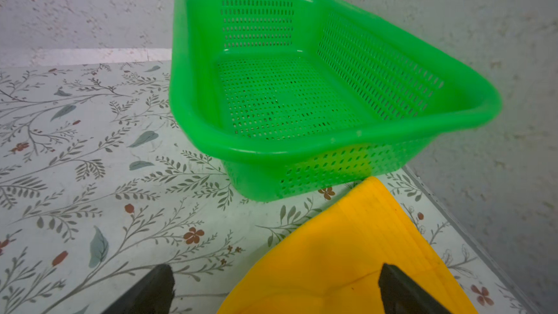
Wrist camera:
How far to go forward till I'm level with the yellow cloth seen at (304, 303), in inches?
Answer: 0.7 inches
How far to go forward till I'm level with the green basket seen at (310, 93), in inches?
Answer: 11.1 inches
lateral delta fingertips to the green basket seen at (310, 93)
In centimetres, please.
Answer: Right: 5.0 centimetres
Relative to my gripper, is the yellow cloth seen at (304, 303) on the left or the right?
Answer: Right
